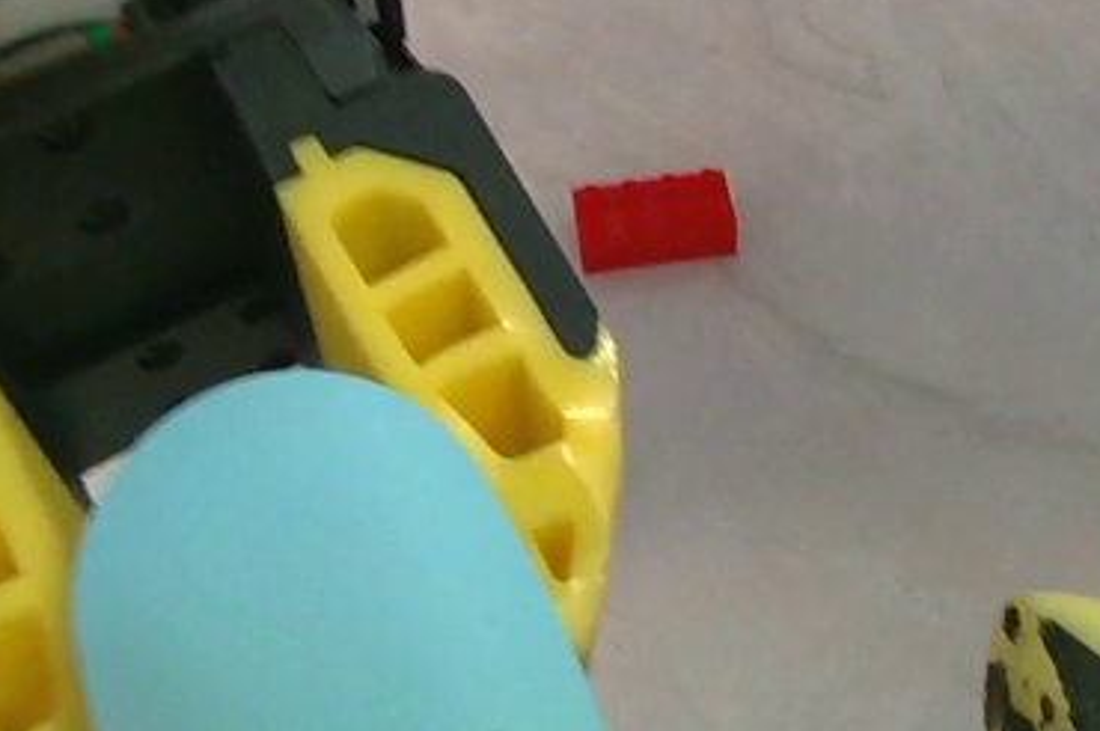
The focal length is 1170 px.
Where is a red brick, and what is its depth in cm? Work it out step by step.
Pixel: (655, 218)
Opposite edges: (574, 232), (736, 209)
Size in the image = sqrt((736 - 574)**2 + (232 - 209)**2) = 164 px
Actual size ~ 6.5 cm
Depth = focal length * actual size / size in the image = 1170 * 6.5 / 164 = 46.4 cm
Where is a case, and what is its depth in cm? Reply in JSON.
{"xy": [334, 693], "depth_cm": 9.6}
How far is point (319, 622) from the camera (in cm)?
9.8
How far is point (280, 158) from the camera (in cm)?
13.1
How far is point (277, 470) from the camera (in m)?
0.104
